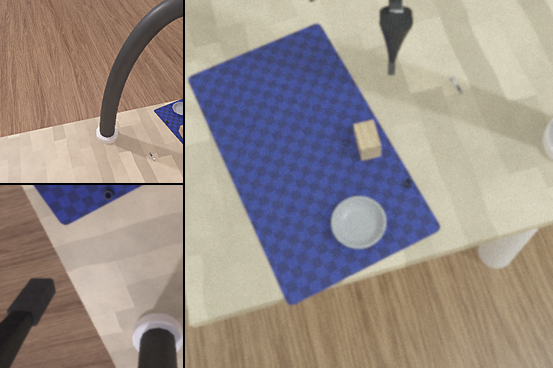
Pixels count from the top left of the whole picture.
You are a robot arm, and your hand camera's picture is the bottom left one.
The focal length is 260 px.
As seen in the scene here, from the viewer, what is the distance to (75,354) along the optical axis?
1.49 meters

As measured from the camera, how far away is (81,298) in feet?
1.53

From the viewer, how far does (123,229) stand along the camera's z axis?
379 mm

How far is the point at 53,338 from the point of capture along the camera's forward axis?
1453 millimetres

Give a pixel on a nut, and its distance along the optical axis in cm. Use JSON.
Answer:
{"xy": [107, 197], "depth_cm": 35.2}

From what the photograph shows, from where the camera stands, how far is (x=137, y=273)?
0.42m
